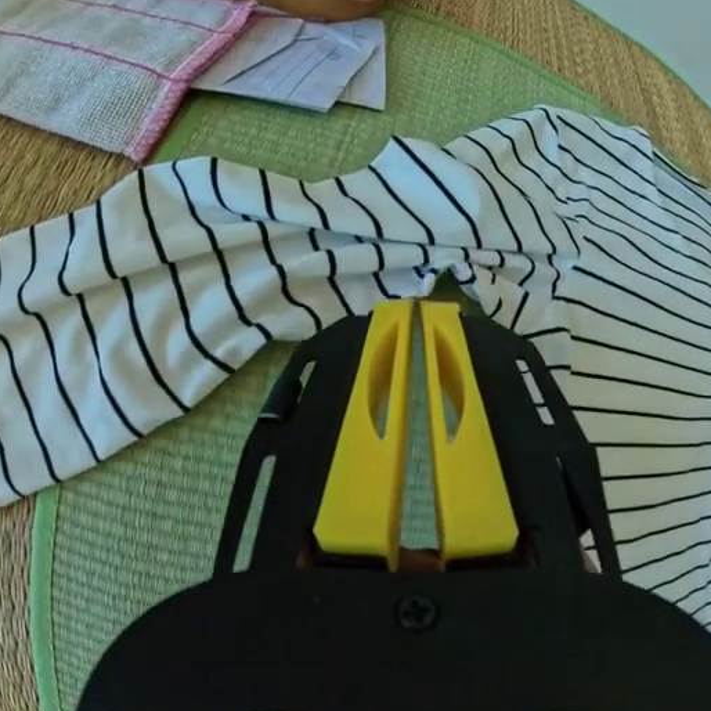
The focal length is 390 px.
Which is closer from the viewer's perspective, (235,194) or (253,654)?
(253,654)

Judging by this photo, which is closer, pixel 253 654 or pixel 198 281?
pixel 253 654

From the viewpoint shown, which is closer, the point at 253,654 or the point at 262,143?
the point at 253,654

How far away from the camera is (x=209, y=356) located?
0.238 metres

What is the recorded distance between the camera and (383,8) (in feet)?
1.114

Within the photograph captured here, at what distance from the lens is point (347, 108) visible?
0.989 feet

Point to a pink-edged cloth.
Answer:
(67, 58)

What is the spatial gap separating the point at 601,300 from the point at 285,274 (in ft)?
0.930

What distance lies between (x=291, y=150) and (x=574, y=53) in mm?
505

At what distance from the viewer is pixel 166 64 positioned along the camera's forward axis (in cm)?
24.0

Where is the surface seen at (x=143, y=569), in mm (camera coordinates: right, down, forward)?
(-137, 135, 210)

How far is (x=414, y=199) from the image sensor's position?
26.7 centimetres

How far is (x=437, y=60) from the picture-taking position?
0.341m

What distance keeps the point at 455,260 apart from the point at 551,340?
10.1 cm

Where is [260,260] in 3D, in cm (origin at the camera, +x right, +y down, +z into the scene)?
(-6.3, -6.1, 25.0)

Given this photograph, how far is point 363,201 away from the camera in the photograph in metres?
0.264

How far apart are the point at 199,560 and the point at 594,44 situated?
2.796ft

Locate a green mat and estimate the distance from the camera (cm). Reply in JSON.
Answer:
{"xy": [163, 500], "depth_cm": 22.2}

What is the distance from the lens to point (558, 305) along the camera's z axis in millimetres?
295
